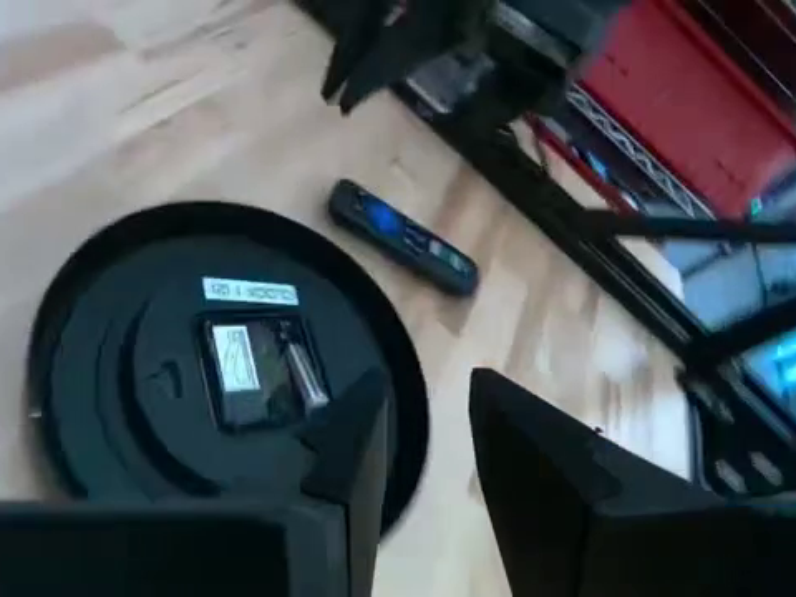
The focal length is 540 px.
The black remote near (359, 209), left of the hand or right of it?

Left.

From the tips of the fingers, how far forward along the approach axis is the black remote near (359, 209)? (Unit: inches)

Approx. 12.3 inches.

